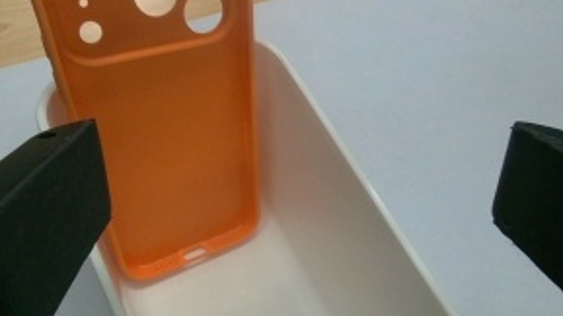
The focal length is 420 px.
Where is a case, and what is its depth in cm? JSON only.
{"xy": [154, 127], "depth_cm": 17.5}
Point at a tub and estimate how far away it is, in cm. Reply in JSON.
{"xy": [369, 205], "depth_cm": 15.5}
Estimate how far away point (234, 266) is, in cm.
22.5
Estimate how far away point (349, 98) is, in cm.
30.0
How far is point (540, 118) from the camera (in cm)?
32.6
